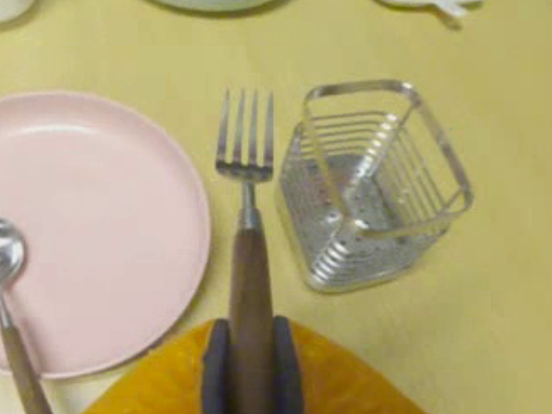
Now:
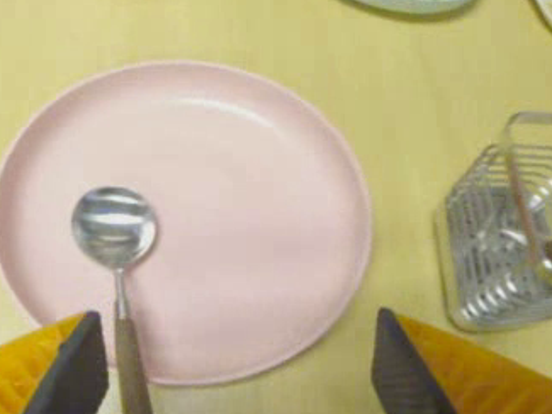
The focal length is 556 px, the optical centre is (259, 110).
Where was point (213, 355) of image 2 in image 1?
[94, 346]
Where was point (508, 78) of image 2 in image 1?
[336, 54]
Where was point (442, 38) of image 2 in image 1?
[267, 27]
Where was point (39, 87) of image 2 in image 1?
out of view
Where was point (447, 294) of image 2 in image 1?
[299, 262]
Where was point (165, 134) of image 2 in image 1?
[18, 161]
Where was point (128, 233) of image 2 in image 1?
[0, 254]
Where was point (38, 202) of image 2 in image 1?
out of view
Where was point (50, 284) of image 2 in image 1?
out of view
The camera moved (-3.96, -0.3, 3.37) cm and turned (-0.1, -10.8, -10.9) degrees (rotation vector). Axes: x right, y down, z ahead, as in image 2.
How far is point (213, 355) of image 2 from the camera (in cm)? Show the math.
In image 1: (94, 346)
Lens distortion: too large to triangulate
Depth ≈ 23.9 cm
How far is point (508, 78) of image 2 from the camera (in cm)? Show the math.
In image 1: (336, 54)
Lens distortion: too large to triangulate
Depth ≈ 42.4 cm
